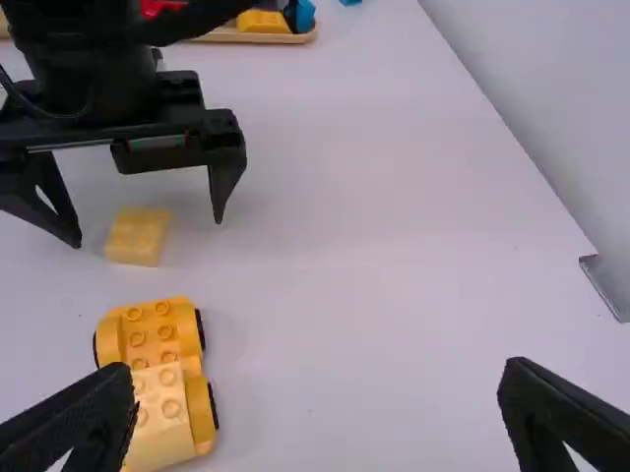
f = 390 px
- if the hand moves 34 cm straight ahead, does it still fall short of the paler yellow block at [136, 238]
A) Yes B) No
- B
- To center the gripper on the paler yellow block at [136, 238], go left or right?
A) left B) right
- A
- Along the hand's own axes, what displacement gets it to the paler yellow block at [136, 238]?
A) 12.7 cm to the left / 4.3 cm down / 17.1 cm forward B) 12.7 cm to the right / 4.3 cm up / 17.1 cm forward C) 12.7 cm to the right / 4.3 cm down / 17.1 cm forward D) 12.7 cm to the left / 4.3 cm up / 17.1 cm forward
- A
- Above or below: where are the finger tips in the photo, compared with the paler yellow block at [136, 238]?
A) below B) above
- A
